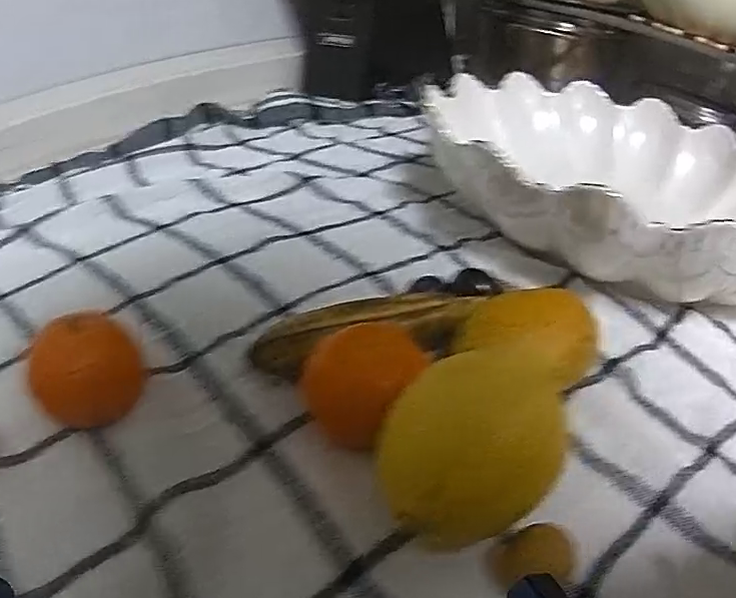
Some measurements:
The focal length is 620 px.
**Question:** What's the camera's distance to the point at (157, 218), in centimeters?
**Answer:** About 37 centimeters.

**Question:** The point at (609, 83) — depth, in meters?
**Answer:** About 0.70 meters.

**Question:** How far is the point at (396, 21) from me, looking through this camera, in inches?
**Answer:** About 23 inches.

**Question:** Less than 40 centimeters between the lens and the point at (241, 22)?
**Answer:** No.

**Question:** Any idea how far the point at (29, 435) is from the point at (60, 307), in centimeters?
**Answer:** About 10 centimeters.

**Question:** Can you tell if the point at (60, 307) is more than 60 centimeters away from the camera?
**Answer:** No.

